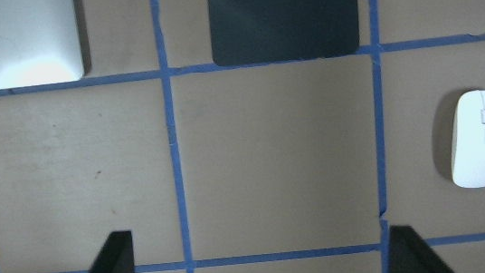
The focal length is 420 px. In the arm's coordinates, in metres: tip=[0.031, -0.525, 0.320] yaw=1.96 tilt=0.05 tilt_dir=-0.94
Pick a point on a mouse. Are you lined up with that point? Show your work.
Mouse: at (481, 131)
Where the gripper would land: (251, 107)
Offset right in the picture ≈ 0.252 m
Offset up in the picture ≈ -0.027 m
Picture right, in the arm's axes = (cos(yaw), sin(yaw)) = (cos(1.96), sin(1.96)) = (-0.379, 0.925)
Picture up, in the arm's axes = (-sin(yaw), cos(yaw)) = (-0.925, -0.379)
Move = offset right × picture right + offset up × picture up = 0.252 × (-0.379, 0.925) + (-0.027) × (-0.925, -0.379) = (-0.071, 0.243) m
Target = tip + move = (0.031, -0.525) + (-0.071, 0.243) = (-0.040, -0.282) m
Distance to move = √((-0.071)² + 0.243²) = 0.253 m
Lined up (within 0.02 m)? 0.253 ≥ 0.02, so no
